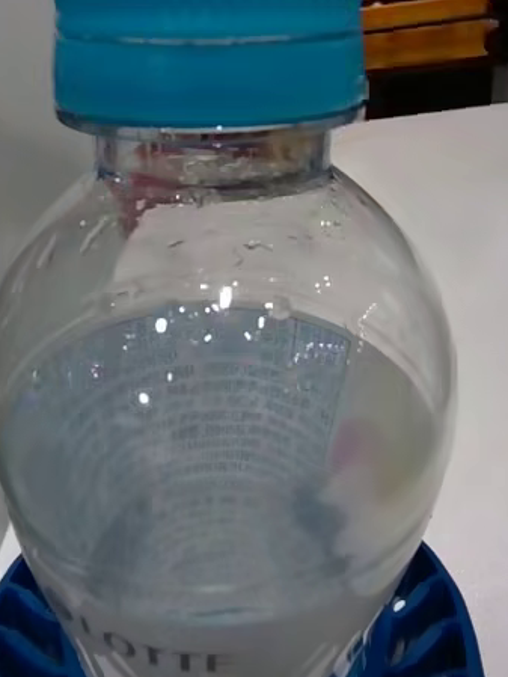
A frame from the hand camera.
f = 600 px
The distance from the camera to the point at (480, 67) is 119.1 cm.
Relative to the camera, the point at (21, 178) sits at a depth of 92.5 cm.
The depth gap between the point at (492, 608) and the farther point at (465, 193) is 35.1 cm.
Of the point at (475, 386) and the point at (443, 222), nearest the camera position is the point at (475, 386).
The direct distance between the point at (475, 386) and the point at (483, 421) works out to 3.0 cm.
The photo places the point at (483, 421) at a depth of 33.6 cm.
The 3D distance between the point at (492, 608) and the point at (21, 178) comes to 90.3 cm.
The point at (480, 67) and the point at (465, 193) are 75.6 cm apart.
